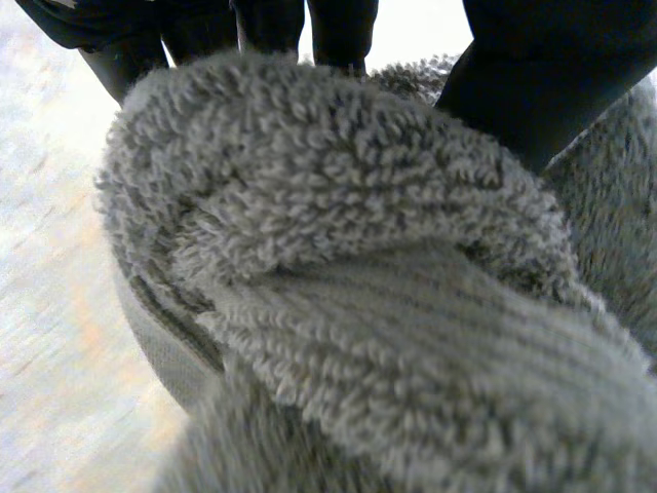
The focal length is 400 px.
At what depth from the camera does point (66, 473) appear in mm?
424

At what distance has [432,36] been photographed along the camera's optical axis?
83.5cm

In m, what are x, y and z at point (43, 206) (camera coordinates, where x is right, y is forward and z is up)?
(-0.391, 0.547, 0.059)

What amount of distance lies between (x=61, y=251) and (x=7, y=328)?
109mm

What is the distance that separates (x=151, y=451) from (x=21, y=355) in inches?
7.52

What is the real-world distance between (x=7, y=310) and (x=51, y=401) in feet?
0.419

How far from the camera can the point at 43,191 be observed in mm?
556

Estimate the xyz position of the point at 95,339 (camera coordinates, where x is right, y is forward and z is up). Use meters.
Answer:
(-0.283, 0.485, -0.109)

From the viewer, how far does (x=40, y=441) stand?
0.433 metres

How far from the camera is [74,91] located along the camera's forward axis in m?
0.636

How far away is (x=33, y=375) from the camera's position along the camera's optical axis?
0.458 metres

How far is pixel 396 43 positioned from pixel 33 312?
774mm

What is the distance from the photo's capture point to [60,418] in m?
0.444

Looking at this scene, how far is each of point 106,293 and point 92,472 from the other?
0.204 metres

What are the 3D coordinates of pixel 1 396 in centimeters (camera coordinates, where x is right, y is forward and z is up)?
(-36.5, 44.5, -16.4)

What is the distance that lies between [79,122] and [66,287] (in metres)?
0.270

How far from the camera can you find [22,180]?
0.558 m

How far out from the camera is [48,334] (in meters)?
0.480
